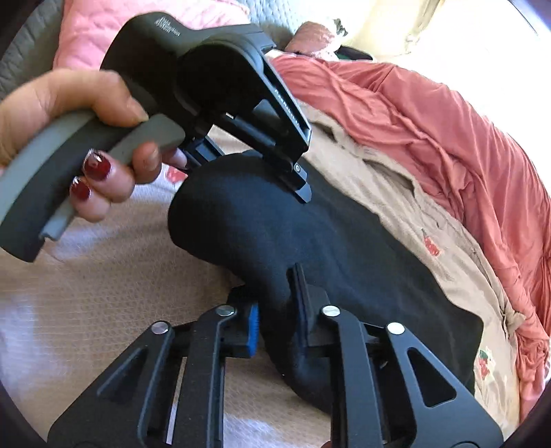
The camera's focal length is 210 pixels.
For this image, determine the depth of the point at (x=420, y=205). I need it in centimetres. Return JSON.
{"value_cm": 41.1}
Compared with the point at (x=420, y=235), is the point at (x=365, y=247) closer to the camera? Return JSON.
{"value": true}
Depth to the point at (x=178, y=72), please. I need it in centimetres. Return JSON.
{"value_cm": 6.9}
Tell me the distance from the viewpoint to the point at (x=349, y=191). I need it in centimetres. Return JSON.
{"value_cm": 30.7}
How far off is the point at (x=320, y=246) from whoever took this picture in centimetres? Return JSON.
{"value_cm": 17.7}
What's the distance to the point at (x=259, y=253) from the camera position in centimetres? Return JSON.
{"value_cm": 9.7}
